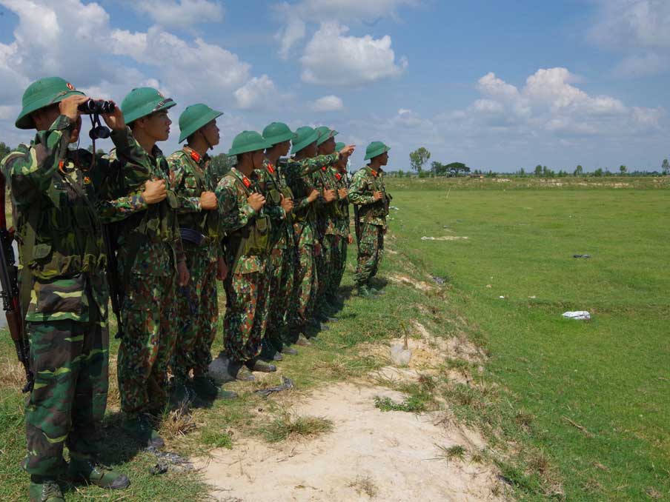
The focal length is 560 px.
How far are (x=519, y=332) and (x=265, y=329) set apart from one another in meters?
4.97

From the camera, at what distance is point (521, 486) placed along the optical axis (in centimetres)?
398

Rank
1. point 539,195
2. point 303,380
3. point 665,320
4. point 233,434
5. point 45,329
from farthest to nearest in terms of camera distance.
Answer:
point 539,195 → point 665,320 → point 303,380 → point 233,434 → point 45,329

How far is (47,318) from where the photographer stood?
2.78m

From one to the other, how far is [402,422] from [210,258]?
1.96 m

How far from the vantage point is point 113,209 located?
3280 millimetres

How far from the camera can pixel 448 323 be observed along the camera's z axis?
8.03 m

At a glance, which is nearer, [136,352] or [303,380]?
[136,352]

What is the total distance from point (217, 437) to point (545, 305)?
8.13 meters

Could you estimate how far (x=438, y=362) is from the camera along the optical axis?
6489mm

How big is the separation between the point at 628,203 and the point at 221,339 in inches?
1319

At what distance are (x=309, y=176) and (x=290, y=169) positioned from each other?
0.57 m

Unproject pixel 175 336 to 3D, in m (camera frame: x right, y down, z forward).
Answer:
(-1.07, 0.57, 3.72)

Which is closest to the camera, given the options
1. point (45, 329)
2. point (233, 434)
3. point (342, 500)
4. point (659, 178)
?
point (45, 329)

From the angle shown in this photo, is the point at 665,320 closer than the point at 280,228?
No

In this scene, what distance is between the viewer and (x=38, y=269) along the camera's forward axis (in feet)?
9.11

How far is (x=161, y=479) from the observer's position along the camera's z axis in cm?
324

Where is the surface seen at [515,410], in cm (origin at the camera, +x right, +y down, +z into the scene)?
(178, 158, 557)

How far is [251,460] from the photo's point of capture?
11.9ft

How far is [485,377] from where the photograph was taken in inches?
252

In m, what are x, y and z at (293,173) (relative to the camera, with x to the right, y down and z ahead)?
(-0.46, -0.85, 6.11)

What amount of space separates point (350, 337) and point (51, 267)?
429cm

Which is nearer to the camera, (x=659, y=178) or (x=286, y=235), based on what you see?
(x=286, y=235)
